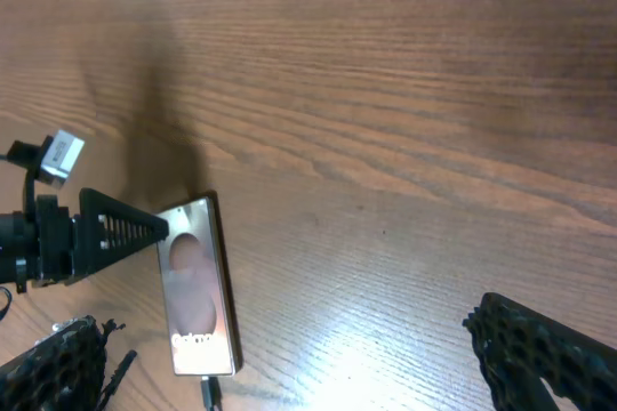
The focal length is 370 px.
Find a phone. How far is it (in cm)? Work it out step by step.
Position in the image: (191, 252)
Opposite edges: (183, 205), (209, 375)
Size in pixels = sqrt((209 - 183)^2 + (375 - 205)^2) = 172 px
Actual size ≈ 16.0 cm
Distance = focal length * actual size / size in pixels = 370 * 16.0 / 172 = 34.4 cm
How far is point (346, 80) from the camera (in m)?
0.299
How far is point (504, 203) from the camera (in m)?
0.239
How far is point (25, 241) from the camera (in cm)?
27.2
